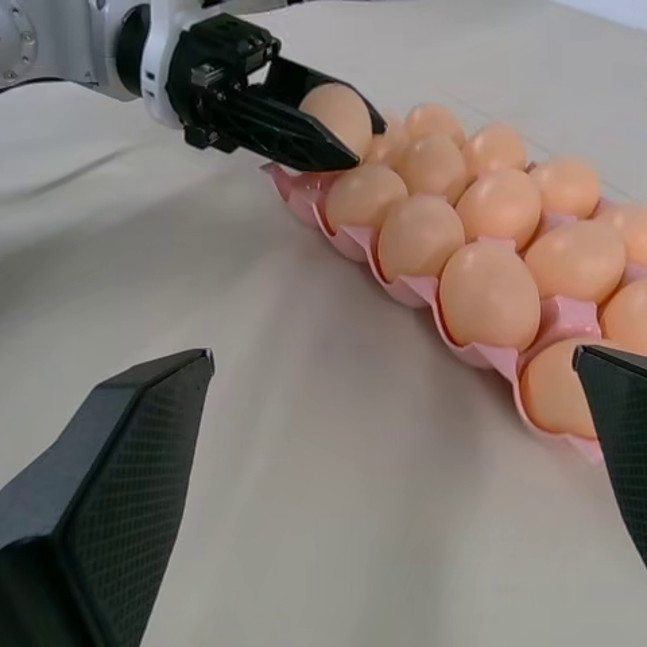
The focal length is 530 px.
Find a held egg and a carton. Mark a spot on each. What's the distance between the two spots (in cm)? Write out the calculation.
Held egg: at (337, 115), depth ~ 26.1 cm
Carton: at (405, 290), depth ~ 24.1 cm
Offset in the image plane ~ 9.3 cm
Depth offset = 26.1 - 24.1 = 2.0 cm
Total distance = sqrt(offset in the image plane**2 + depth offset**2) = sqrt(9.3**2 + 2.0**2) = 9.5 cm
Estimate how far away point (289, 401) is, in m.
0.230
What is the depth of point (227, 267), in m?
0.293
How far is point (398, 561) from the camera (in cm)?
18.3
